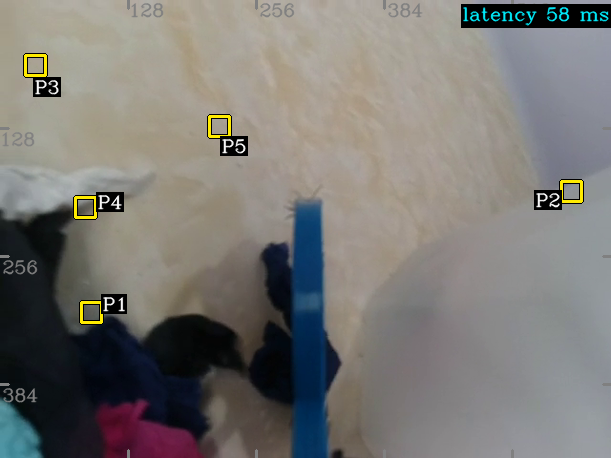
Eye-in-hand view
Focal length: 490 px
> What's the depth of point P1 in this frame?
I'd estimate 6.3 inches.
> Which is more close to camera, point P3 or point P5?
Point P3 sits closer.
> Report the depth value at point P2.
That's 7.4 inches.
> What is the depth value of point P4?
6.6 inches or so.
